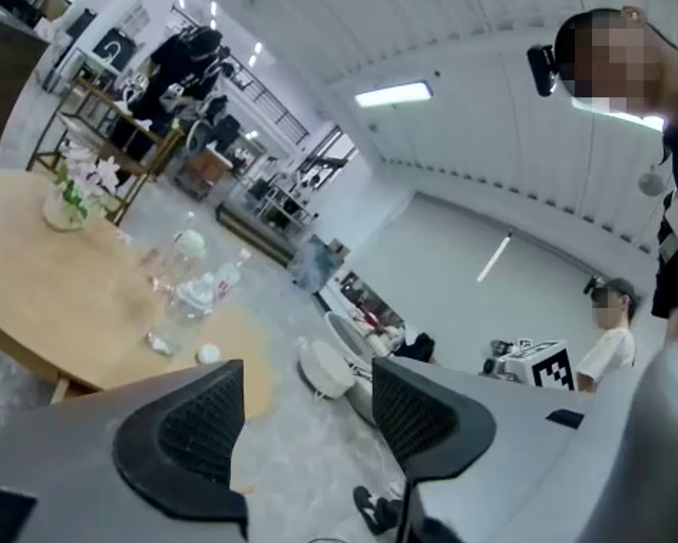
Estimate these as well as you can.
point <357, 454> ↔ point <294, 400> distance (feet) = 1.9
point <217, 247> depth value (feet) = 7.0
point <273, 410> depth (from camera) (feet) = 3.5
